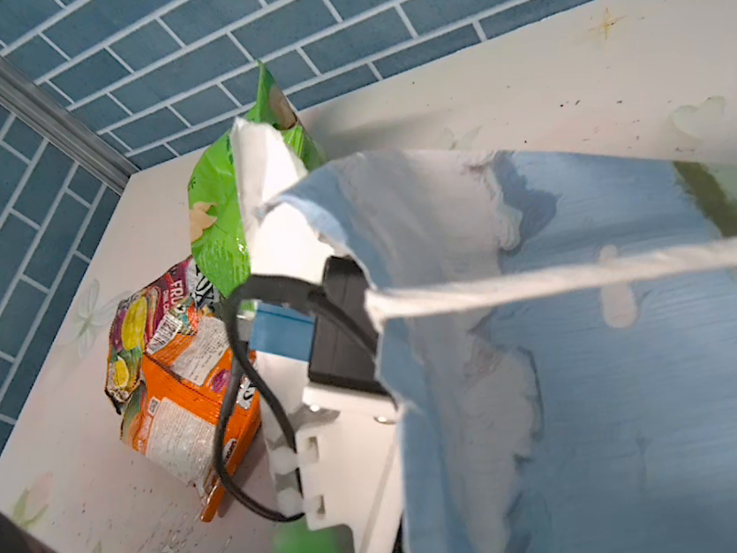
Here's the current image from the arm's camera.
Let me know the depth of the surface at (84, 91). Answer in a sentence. The camera is separated from the surface at (84, 91) by 81.8 centimeters.
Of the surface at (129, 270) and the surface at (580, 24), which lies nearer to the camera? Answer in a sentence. Between the surface at (129, 270) and the surface at (580, 24), the lens is nearest to the surface at (580, 24).
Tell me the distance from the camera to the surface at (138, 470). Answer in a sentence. The surface at (138, 470) sits 54.6 centimeters from the camera.
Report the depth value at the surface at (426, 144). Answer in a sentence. In this image, the depth of the surface at (426, 144) is roughly 54.0 centimeters.
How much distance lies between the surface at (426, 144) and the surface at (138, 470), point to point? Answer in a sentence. Between the surface at (426, 144) and the surface at (138, 470), the distance is 37.1 centimeters.
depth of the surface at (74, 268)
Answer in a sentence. The z-distance from the camera to the surface at (74, 268) is 85.2 centimeters.
